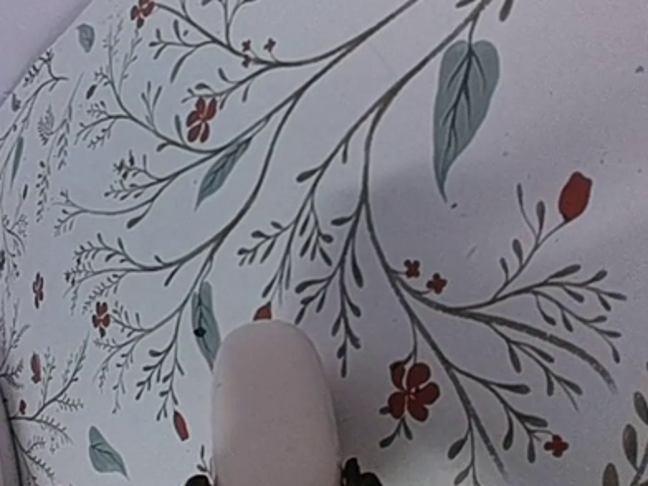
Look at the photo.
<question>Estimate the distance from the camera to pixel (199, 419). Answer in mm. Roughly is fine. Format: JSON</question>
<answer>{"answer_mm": 159}</answer>
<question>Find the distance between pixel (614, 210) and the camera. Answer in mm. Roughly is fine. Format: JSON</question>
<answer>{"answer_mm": 89}</answer>
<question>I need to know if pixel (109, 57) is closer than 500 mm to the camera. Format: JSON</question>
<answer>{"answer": true}</answer>
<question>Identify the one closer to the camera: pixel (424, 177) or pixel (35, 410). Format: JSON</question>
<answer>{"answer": "pixel (424, 177)"}</answer>
